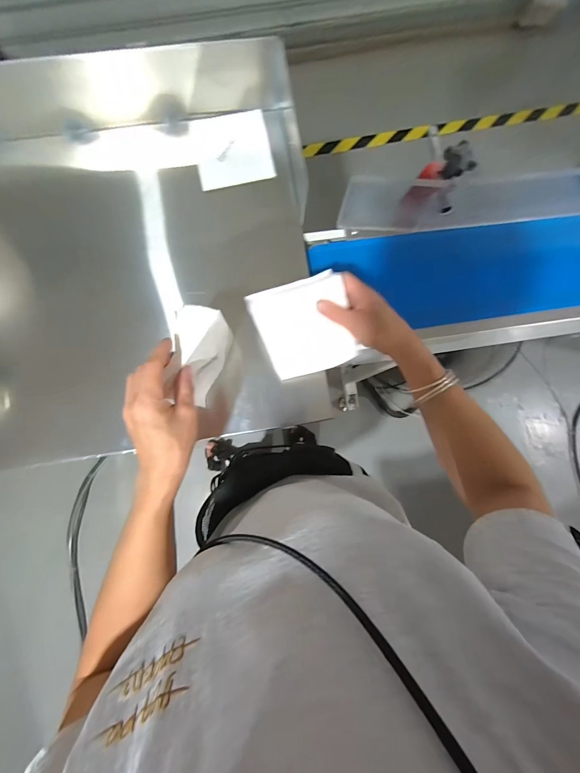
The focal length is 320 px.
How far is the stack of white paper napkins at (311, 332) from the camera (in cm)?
41.3
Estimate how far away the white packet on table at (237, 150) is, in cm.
50.8
